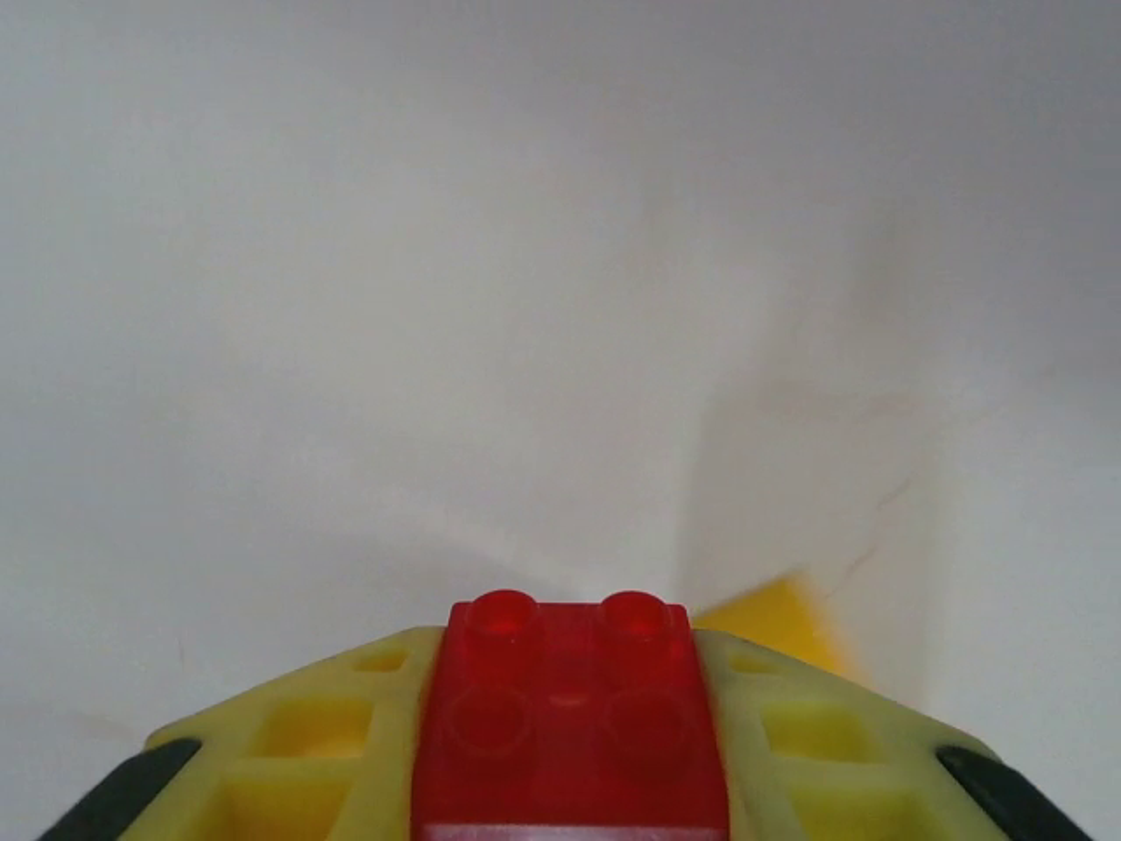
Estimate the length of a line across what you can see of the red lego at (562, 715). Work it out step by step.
Physical size ≈ 2.9 cm
Opposite edges: (424, 715), (710, 715)
Size in the image = 710 − 424 = 286 px
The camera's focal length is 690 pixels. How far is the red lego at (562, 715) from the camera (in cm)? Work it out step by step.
Distance from the camera = focal length × physical size ÷ size in the image = 690 × 2.9 ÷ 286 = 7.0 cm
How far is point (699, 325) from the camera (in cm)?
14.1
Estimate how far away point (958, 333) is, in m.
0.138
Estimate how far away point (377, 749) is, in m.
0.063
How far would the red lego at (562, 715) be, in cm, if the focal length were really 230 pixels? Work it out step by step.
Distance from the camera = focal length × physical size ÷ size in the image = 230 × 2.9 ÷ 286 = 2.3 cm
